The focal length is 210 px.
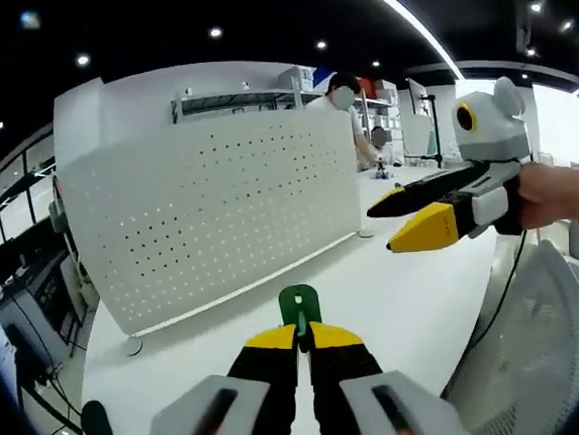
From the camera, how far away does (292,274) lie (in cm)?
49.5

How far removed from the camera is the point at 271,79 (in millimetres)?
2873

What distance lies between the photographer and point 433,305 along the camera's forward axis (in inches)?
11.69

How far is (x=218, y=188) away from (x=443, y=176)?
1.188ft

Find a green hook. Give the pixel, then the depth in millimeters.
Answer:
[299, 306], 124 millimeters

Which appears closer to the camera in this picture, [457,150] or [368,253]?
[368,253]

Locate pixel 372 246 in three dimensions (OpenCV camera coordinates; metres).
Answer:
(0.227, 0.078, 0.553)

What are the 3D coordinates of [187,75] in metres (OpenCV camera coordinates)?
(-1.393, -1.916, 2.170)

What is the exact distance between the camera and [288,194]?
0.48 metres

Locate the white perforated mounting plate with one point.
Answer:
[213, 209]

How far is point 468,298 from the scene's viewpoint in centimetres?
27.4

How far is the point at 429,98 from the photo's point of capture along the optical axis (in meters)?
1.53

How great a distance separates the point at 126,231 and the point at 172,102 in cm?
268.8

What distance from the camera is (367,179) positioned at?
1427 millimetres

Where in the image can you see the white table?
[405, 300]

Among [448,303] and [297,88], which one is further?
[297,88]

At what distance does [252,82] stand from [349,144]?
2908 mm

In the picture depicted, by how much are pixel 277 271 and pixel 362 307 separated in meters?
0.23

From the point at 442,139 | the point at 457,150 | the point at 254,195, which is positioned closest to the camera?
the point at 254,195

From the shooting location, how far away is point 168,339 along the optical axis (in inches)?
12.64
